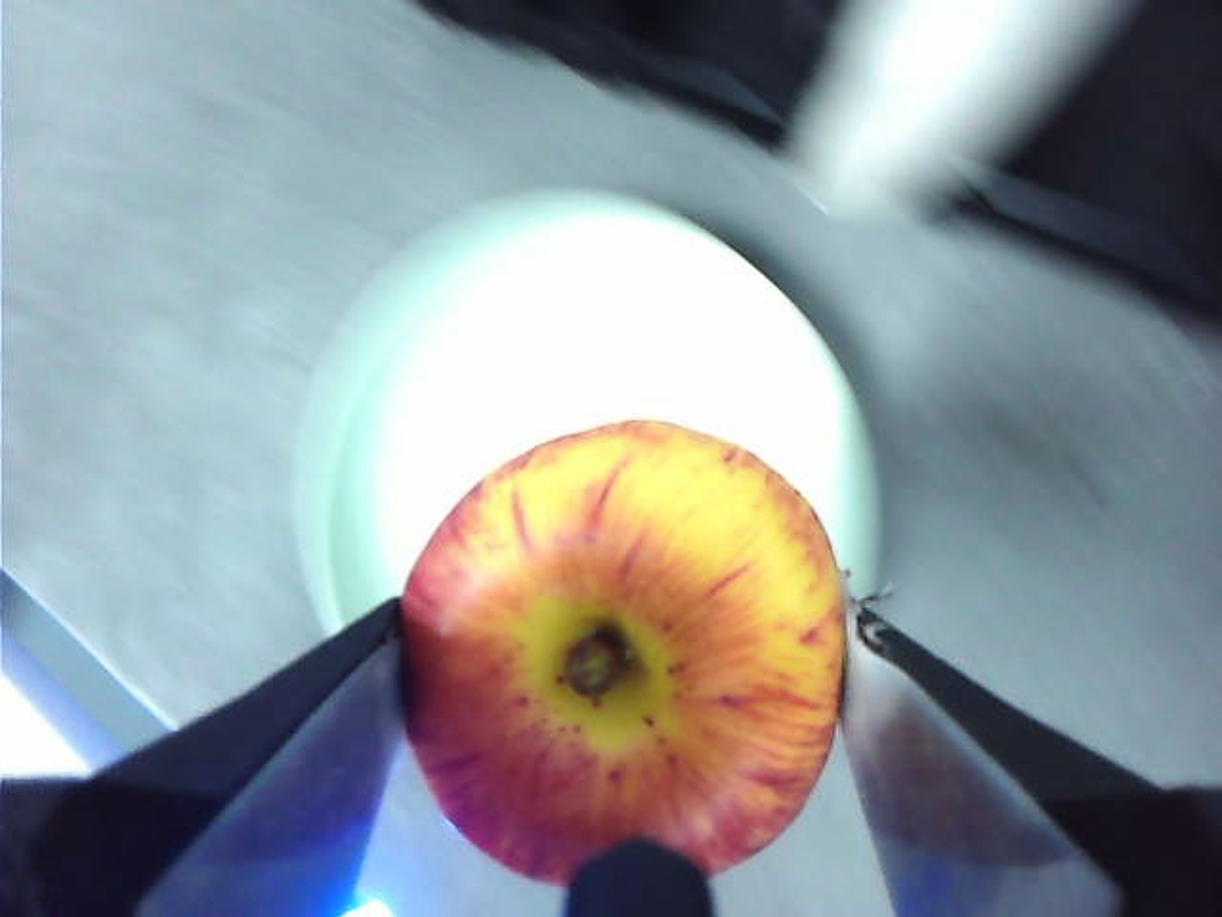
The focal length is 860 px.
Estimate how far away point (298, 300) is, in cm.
37.0
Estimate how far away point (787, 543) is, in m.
0.118
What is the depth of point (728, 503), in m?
0.118
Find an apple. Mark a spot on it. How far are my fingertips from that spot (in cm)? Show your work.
Where the fingertips would meet: at (625, 621), depth: about 13.4 cm
Apple: at (625, 606), depth: about 11.7 cm
Ahead = object depth - fingertip depth = 11.7 - 13.4 = -1.7 cm
Right of the fingertips: about 0.0 cm
Down from the fingertips: about -0.5 cm
Total distance = sqrt(ahead^2 + right^2 + down^2) = sqrt((-1.7)^2 + 0.0^2 + (-0.5)^2) = 1.8 cm
